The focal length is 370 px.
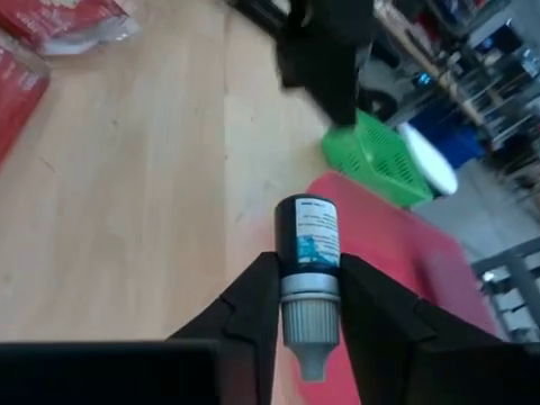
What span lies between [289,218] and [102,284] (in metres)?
0.152

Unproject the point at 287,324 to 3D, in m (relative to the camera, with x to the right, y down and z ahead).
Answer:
(0.004, 0.030, 0.089)

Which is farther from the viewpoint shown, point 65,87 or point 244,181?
point 244,181

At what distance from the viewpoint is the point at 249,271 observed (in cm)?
9.1

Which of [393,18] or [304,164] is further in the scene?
[393,18]

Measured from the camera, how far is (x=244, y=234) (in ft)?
1.006

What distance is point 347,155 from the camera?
448 mm

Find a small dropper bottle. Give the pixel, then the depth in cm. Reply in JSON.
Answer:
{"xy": [305, 270], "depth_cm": 9.3}

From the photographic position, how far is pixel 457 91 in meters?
2.624

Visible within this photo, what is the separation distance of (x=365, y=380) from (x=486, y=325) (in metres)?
0.392

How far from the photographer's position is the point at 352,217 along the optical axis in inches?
14.87

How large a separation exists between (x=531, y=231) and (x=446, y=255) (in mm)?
6041

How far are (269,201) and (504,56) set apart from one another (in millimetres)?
5596

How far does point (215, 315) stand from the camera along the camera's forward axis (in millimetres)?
67

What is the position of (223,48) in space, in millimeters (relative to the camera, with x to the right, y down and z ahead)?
(-57, -188, 446)

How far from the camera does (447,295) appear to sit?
1.420ft

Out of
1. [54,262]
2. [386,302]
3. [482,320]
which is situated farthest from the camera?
[482,320]

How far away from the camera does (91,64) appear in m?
0.288
